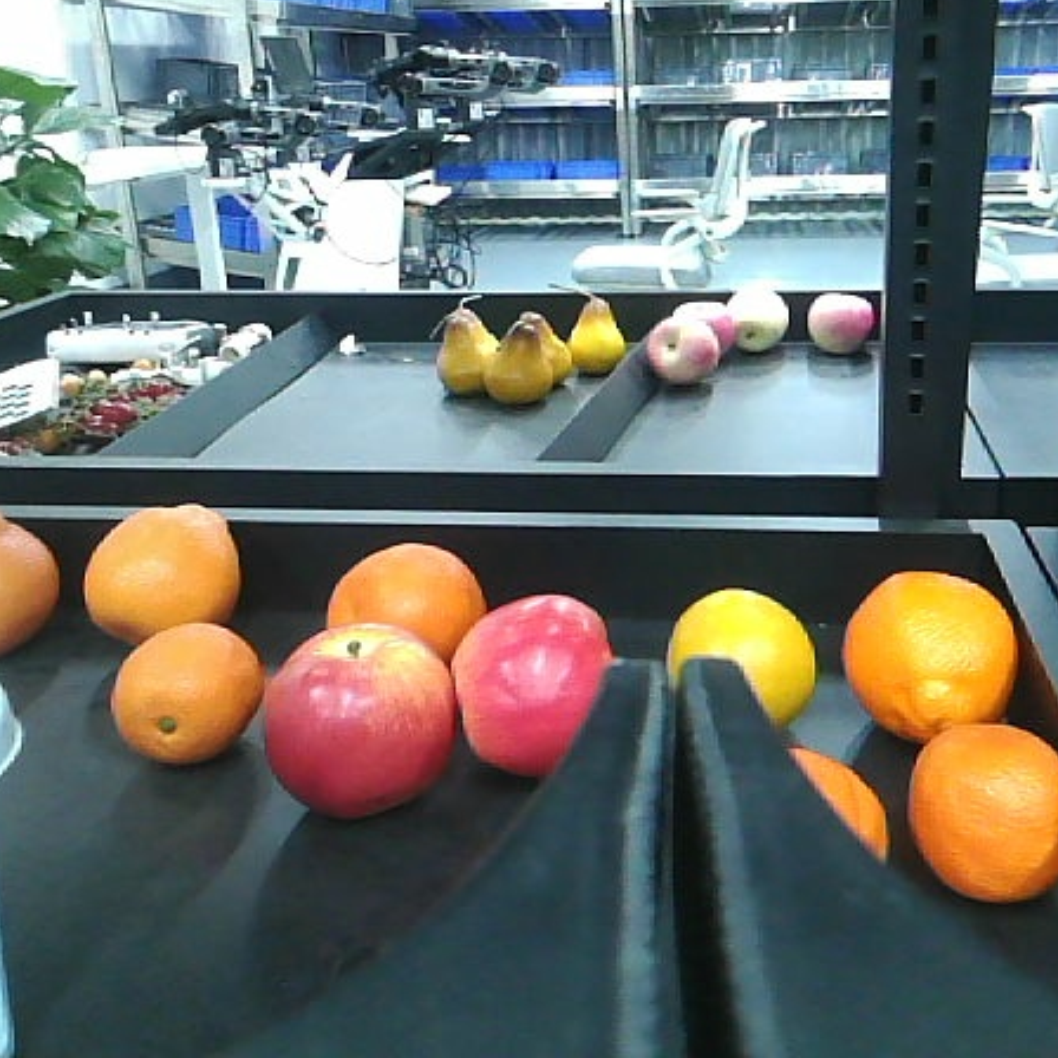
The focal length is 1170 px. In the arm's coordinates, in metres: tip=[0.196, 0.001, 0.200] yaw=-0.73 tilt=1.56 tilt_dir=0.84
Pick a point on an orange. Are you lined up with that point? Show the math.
Orange: at (990, 787)
Spot straight below the gripper: below the image
Error right in the image ≈ 0.143 m
Error up in the image ≈ 0.314 m
Image right, in the arm's axes = (cos(yaw), sin(yaw)) = (cos(-0.73), sin(-0.73)) = (0.745, -0.667)
Image up, in the arm's axes = (-sin(yaw), cos(yaw)) = (0.667, 0.745)
Move = error right × image right + error up × image up = 0.143 × (0.745, -0.667) + 0.314 × (0.667, 0.745) = (0.316, 0.139) m
Target = tip + move = (0.196, 0.001) + (0.316, 0.139) = (0.512, 0.140) m
Length of the move = √(0.316² + 0.139²) = 0.345 m
Lined up (within 0.02 m)? 0.345 ≥ 0.02, so no
